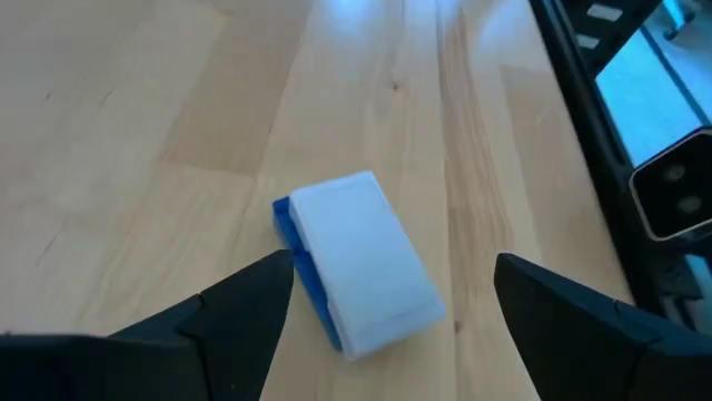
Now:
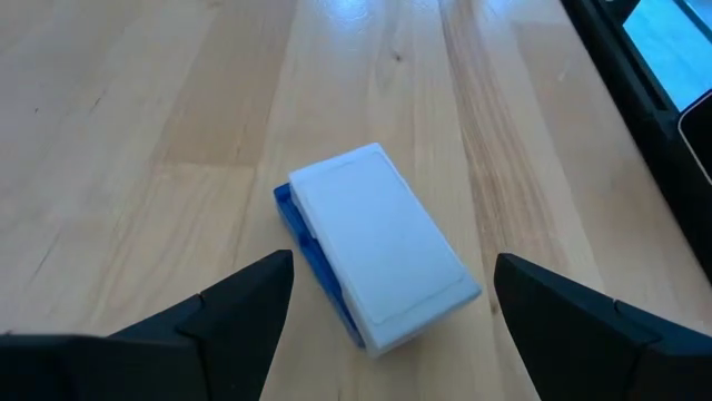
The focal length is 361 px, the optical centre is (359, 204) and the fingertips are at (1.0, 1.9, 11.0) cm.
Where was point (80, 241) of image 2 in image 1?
[83, 232]
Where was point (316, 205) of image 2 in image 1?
[312, 222]
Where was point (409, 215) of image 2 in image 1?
[392, 240]
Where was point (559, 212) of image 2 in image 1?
[522, 247]
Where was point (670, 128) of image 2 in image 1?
[623, 181]
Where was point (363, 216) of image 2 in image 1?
[352, 237]
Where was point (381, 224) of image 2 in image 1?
[367, 245]
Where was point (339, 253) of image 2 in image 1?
[328, 267]
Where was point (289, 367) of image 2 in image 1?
[275, 364]
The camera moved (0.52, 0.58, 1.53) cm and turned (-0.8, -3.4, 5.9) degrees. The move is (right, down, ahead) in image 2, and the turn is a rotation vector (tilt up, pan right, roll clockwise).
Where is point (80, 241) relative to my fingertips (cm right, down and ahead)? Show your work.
Same point in image 1: (83, 232)
Lens distortion: small
Corrected for the turn = (83, 232) rotated by (0.8, 3.4, -5.9) degrees = (120, 252)
Shift in x = 120 - 80 = 40 px
Pixels from centre = 120 - 359 = -239 px
Depth = (focal length * move right - pixels from centre * move ahead) / shift = (361 * 0.52 - (-239) * 1.53) / 40 = (187.72 - (-365.67)) / 40 = 553.39 / 40 = 13.8 cm
Right of the camera = (x - centre x) * depth / focal length = (80 - 359) * 13.8 / 361 = -10.7 cm
Down from the camera = (y - centre y) * depth / focal length = (241 - 204) * 13.8 / 361 = 1.4 cm
Offset = (right, down, depth) - fingertips = (-10.7, 1.4, 13.8) - (1.0, 1.9, 11.0) = (-11.7, -0.5, 2.8) cm
Between the fingers? no
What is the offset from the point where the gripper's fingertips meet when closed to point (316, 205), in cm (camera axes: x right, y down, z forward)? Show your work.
Same point in image 1: (312, 222)
Lens distortion: small
Corrected for the turn = (312, 222) rotated by (0.8, 3.4, -5.9) degrees = (335, 220)
Shift in x = 335 - 316 = 19 px
Pixels from centre = 335 - 359 = -24 px
Depth = (focal length * move right - pixels from centre * move ahead) / shift = (361 * 0.52 - (-24) * 1.53) / 19 = (187.72 - (-36.72)) / 19 = 224.44 / 19 = 11.8 cm
Right of the camera = (x - centre x) * depth / focal length = (316 - 359) * 11.8 / 361 = -1.4 cm
Down from the camera = (y - centre y) * depth / focal length = (205 - 204) * 11.8 / 361 = 0.0 cm
Offset = (right, down, depth) - fingertips = (-1.4, 0.0, 11.8) - (1.0, 1.9, 11.0) = (-2.4, -1.9, 0.8) cm
Between the fingers? maybe
